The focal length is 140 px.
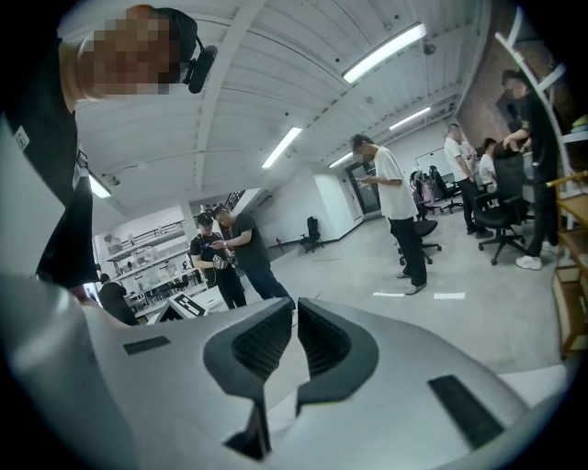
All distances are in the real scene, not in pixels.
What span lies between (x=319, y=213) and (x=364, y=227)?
1.817 m

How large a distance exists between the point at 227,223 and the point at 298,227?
152.46 inches

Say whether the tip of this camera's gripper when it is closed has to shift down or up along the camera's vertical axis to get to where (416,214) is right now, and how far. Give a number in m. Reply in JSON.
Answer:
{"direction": "up", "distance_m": 0.199}

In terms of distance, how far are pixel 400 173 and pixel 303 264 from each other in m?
3.026

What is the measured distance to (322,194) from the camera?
14.427 ft

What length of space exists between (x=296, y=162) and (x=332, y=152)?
1330 millimetres

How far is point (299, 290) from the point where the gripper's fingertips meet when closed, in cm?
239.3

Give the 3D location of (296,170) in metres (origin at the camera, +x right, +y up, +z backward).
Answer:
(0.044, 2.099, -4.621)

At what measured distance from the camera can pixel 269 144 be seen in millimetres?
2703

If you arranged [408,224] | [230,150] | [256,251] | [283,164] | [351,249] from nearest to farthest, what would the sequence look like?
[408,224]
[256,251]
[230,150]
[351,249]
[283,164]

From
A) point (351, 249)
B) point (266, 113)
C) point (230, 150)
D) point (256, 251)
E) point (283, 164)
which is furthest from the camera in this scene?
point (283, 164)

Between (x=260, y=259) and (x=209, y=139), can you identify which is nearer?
(x=260, y=259)

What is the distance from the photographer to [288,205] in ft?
17.255

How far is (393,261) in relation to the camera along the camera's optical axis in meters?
1.856

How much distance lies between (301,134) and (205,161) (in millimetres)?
2120

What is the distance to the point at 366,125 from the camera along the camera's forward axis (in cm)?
302.8

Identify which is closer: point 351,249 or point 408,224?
point 408,224

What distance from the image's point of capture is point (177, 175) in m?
2.215

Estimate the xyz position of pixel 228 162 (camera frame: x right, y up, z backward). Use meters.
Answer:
(-1.451, 1.492, -2.684)

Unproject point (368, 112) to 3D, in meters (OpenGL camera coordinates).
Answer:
(1.735, 2.779, -2.450)

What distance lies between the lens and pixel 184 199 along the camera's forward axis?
2.800 meters

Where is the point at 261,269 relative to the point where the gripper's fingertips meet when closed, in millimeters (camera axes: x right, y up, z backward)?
(-378, -394, -1430)

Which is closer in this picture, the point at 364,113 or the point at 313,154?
the point at 364,113

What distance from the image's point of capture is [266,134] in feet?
7.703

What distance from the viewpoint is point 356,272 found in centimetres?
209.5

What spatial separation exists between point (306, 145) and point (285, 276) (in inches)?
132.59

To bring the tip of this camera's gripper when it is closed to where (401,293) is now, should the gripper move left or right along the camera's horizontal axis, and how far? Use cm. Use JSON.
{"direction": "right", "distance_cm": 113.9}
